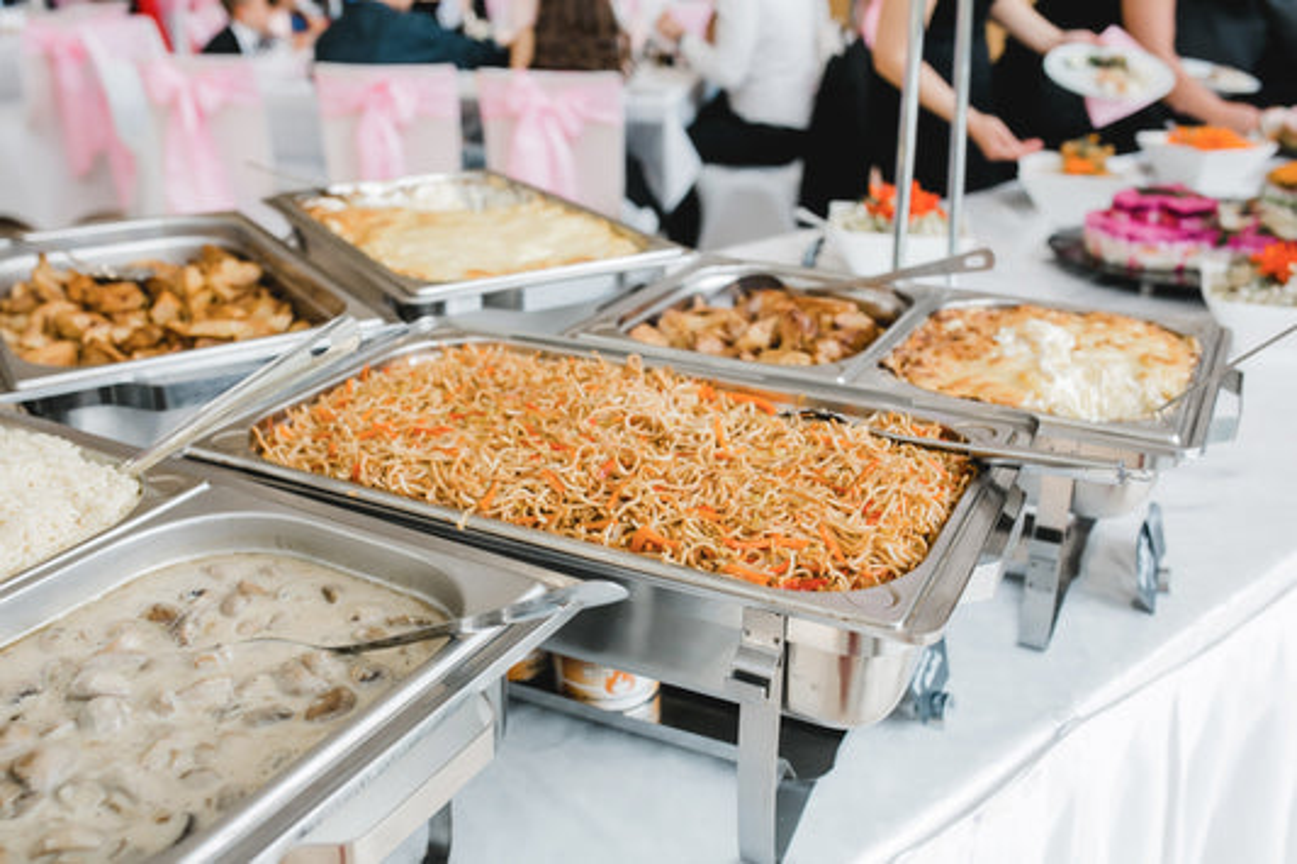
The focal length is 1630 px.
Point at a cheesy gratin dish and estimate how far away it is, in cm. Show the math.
Position in the image: (473, 237)
Edge pixels: (307, 212), (638, 247)
Size in pixels = sqrt((638 - 307)^2 + (247 - 212)^2) = 333 px
True size ≈ 35.2 cm
Depth = focal length * true size / size in pixels = 1630 * 35.2 / 333 = 172.3 cm
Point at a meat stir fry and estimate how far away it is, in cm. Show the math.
Position in the image: (767, 329)
Edge pixels: (631, 329), (882, 329)
Size in pixels = 882 - 631 = 251 px
True size ≈ 22.3 cm
Depth = focal length * true size / size in pixels = 1630 * 22.3 / 251 = 144.8 cm
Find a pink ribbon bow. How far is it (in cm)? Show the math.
Position in the image: (83, 108)
Edge pixels: (45, 25), (125, 208)
Size in pixels = sqrt((125 - 45)^2 + (208 - 25)^2) = 200 px
True size ≈ 40.0 cm
Depth = focal length * true size / size in pixels = 1630 * 40.0 / 200 = 326.0 cm
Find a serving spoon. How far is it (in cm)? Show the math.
Position in the image: (463, 624)
Edge pixels: (195, 648), (624, 595)
Size in pixels = sqrt((624 - 195)^2 + (648 - 595)^2) = 432 px
True size ≈ 24.9 cm
Depth = focal length * true size / size in pixels = 1630 * 24.9 / 432 = 94.0 cm
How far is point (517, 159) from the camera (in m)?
2.632
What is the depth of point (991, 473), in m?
1.133
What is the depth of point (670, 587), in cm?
98.2
